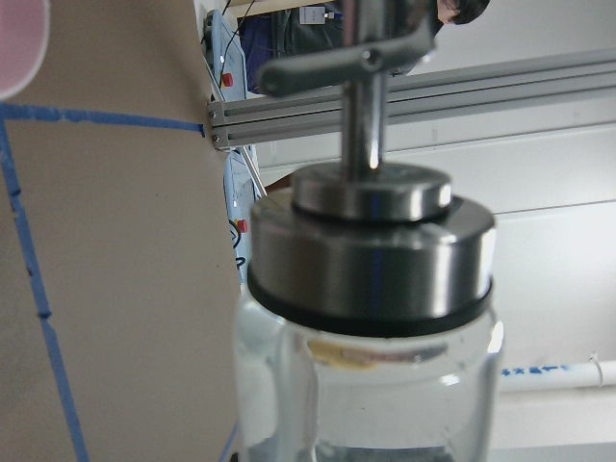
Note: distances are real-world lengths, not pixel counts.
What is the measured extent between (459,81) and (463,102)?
0.027 meters

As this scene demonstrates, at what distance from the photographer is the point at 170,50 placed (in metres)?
0.525

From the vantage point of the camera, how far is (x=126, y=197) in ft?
1.299

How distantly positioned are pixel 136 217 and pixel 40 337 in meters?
0.153

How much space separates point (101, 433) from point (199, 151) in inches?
14.28

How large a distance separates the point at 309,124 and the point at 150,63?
21.8cm

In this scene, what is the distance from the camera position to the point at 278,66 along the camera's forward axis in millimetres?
208

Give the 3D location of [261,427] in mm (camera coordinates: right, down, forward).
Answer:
(-27, 112, 251)

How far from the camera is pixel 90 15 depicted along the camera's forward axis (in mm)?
370

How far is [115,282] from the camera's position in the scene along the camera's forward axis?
1.192 feet

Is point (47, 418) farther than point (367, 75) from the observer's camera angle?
Yes

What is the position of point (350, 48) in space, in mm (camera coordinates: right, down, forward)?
(21, -90, 221)

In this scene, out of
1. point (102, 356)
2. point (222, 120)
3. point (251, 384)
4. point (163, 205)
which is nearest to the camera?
point (251, 384)

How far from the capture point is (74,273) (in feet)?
1.033

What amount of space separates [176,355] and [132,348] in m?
0.085

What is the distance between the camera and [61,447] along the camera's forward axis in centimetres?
28.3

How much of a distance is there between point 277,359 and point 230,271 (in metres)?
0.409

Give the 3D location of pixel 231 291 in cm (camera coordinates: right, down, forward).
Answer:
(-11.3, 9.0, 64.7)

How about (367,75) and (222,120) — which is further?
(222,120)

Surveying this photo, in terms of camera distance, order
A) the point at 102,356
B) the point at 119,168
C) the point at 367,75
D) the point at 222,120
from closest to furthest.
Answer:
1. the point at 367,75
2. the point at 102,356
3. the point at 119,168
4. the point at 222,120

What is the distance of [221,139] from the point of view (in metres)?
0.622

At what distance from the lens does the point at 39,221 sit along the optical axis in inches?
11.33

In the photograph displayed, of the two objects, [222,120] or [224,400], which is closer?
[224,400]
